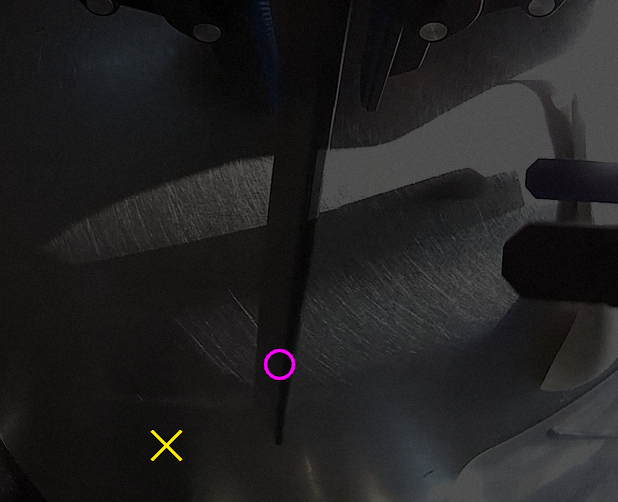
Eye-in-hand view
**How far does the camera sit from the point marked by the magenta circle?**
roughly 19.2 cm

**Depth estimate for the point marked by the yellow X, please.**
roughly 20.3 cm

